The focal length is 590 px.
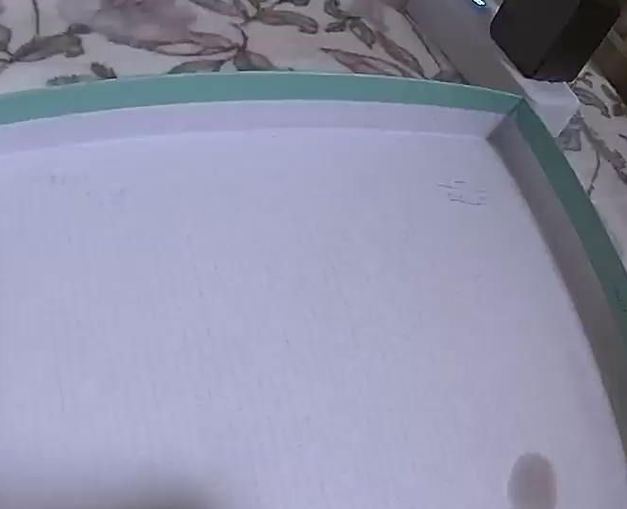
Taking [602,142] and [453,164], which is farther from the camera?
[602,142]

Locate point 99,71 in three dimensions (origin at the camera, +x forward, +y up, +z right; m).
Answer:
(0.254, 0.090, -0.093)

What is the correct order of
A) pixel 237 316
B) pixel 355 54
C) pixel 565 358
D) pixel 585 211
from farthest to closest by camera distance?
pixel 355 54 > pixel 585 211 > pixel 565 358 > pixel 237 316

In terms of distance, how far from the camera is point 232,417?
17.6 cm

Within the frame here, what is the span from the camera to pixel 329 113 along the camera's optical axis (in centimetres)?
25.5

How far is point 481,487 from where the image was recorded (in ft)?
0.61

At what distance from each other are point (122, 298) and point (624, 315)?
205mm

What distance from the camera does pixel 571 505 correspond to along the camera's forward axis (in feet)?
0.64

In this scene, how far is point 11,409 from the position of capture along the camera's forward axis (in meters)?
0.16

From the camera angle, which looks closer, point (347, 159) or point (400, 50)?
point (347, 159)

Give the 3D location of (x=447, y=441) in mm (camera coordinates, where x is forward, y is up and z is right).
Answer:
(192, -61, 48)

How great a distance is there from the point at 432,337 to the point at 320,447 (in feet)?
0.21

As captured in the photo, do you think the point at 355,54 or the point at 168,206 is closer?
the point at 168,206

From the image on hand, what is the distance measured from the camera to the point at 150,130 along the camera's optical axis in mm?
231

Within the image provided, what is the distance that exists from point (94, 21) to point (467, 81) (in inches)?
8.05

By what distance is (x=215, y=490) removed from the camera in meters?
0.16

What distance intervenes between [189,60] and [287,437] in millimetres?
187

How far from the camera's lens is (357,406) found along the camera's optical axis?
190 mm

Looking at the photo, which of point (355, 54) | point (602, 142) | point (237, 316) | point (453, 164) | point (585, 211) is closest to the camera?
point (237, 316)

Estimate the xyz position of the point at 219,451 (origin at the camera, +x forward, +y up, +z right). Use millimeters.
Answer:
(168, -59, -28)

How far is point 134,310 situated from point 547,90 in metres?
0.25

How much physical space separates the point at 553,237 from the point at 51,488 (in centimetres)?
23.9

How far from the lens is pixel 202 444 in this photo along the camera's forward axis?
0.17m
